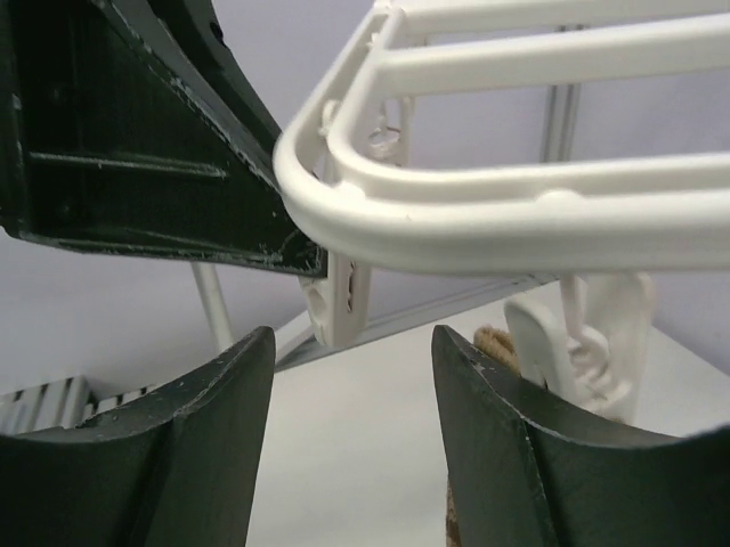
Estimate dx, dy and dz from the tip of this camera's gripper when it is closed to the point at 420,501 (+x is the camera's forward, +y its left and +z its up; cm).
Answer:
(26.3, -5.5, -18.9)

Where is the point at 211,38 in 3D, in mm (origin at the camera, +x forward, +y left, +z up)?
(136, 47, 73)

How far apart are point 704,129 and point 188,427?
1.927 feet

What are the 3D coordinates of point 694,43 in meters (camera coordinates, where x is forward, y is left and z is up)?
(0.129, -0.096, 0.068)

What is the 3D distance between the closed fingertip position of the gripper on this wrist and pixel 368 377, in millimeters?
414

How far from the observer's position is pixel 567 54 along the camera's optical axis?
13.4cm

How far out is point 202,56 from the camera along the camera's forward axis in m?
0.130

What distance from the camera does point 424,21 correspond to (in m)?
0.198

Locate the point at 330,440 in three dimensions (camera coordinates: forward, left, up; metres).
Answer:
(0.477, 0.037, -0.175)

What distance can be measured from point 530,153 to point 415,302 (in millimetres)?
287

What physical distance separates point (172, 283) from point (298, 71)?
0.307 m

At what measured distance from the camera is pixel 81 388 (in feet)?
1.916

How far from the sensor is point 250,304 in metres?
0.631

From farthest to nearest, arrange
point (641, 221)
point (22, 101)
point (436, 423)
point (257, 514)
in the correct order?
point (436, 423)
point (257, 514)
point (22, 101)
point (641, 221)

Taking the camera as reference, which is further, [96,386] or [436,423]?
[96,386]

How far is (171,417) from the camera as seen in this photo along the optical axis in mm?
74

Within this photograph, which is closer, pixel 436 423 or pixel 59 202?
pixel 59 202

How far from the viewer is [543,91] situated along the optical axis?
2.043 feet

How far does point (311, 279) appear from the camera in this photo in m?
0.124

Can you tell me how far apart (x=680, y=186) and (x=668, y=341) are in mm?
602

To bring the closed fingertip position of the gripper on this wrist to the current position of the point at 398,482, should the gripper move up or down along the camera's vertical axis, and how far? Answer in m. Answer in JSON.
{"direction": "down", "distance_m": 0.179}

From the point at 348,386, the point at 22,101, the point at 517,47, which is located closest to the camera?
the point at 22,101

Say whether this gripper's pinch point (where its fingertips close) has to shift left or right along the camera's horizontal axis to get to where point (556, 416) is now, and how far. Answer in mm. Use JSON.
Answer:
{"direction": "right", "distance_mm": 37}

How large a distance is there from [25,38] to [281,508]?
41.7cm

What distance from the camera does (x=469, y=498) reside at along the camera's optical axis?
0.101 m

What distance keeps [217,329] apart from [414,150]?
1.127 feet

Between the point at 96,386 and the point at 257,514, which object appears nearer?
the point at 257,514
